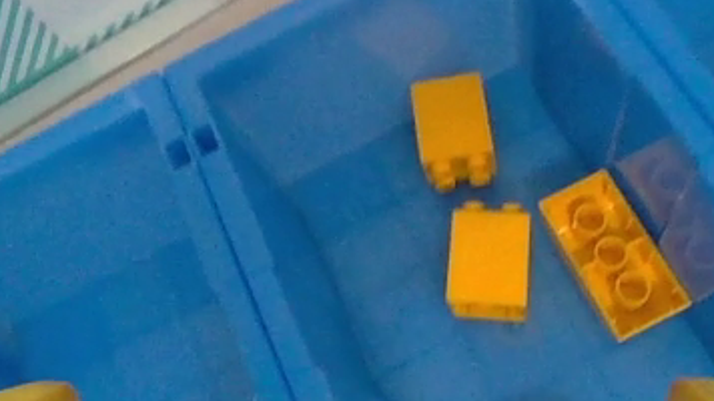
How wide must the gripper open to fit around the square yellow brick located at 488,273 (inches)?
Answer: Just about 1.2in.
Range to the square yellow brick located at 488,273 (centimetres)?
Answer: Close to 31.7cm.
